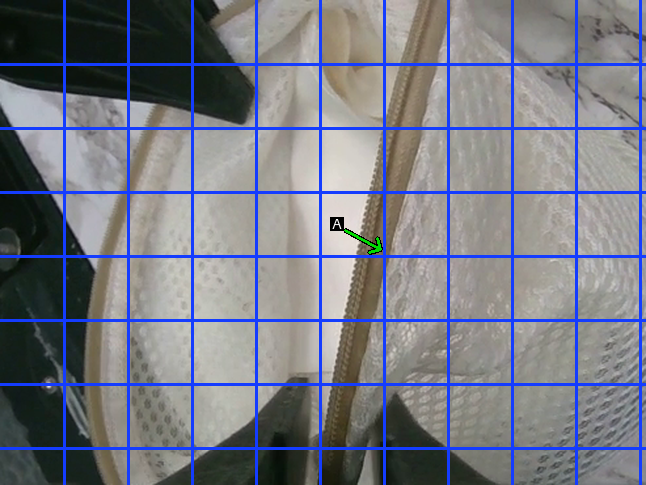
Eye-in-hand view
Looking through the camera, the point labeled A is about 10.9 cm away.
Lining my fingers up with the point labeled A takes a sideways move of 1.0 cm right.
